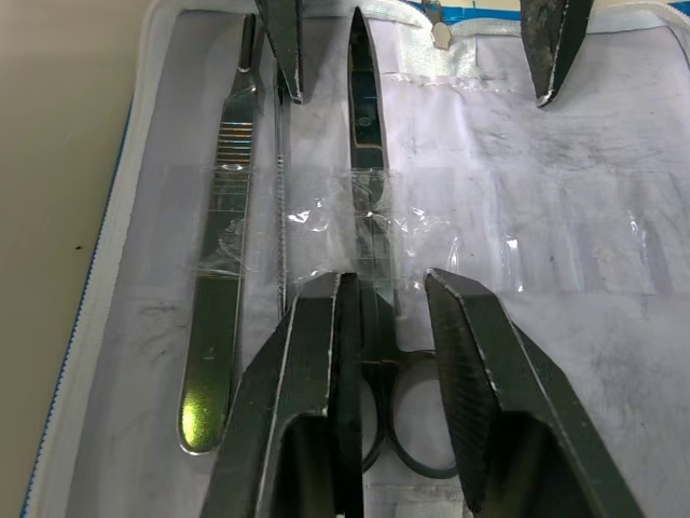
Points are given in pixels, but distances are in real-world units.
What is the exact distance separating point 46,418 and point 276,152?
80 mm

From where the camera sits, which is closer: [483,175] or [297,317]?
[297,317]

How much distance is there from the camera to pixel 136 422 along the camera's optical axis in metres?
0.087

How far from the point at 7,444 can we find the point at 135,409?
0.029m

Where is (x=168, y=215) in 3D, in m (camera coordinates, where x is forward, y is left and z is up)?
(0.102, 0.043, 0.010)

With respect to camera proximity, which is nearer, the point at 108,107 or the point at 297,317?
the point at 297,317

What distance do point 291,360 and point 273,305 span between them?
0.033m

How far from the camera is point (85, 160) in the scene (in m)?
0.109

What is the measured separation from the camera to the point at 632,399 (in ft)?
0.309

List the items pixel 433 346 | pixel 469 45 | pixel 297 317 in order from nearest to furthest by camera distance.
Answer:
pixel 297 317
pixel 433 346
pixel 469 45

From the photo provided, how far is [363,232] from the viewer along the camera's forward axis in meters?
0.104

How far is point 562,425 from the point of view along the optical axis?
56mm

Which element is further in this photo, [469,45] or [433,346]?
[469,45]

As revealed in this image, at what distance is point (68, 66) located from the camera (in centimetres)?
11.6

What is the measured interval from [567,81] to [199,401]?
13.1cm

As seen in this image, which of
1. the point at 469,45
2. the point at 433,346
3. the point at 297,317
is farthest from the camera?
the point at 469,45

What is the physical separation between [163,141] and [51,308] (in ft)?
0.158

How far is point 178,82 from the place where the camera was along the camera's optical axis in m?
0.113

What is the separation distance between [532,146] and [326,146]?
0.184ft

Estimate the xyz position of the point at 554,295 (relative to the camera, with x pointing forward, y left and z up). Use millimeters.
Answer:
(101, -50, -10)

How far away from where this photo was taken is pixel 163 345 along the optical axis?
92 mm

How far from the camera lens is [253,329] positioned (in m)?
0.095

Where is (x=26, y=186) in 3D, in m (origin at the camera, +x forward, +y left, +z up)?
(0.105, 0.081, 0.017)
